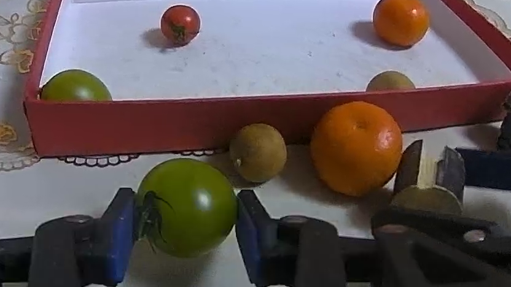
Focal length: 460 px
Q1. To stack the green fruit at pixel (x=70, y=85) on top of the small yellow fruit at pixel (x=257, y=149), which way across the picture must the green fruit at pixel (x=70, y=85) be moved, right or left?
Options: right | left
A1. right

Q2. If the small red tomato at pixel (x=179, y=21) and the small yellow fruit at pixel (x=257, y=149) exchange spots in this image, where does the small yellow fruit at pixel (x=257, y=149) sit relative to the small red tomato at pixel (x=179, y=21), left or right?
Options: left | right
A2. left

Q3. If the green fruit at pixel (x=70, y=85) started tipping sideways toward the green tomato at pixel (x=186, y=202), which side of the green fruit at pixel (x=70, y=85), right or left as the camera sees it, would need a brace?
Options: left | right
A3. right

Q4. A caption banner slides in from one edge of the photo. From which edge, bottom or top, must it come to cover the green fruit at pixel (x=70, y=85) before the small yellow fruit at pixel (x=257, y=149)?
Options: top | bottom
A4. top

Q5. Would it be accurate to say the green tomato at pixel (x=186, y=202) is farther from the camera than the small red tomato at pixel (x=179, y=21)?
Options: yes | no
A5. no

